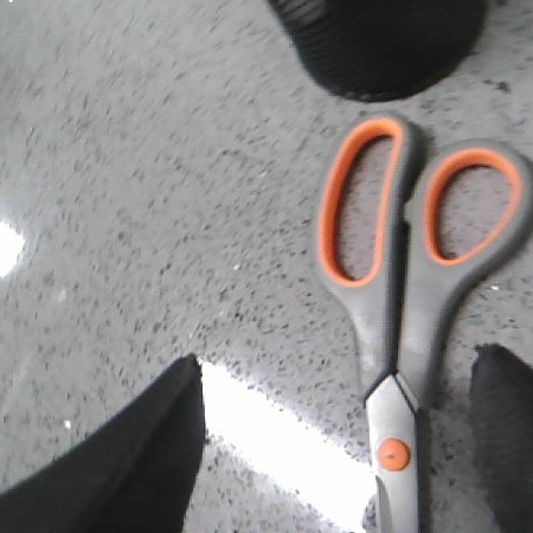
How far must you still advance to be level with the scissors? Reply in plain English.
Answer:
Estimated 7.6 centimeters.
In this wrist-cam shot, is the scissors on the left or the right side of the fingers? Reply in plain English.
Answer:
Right, I think.
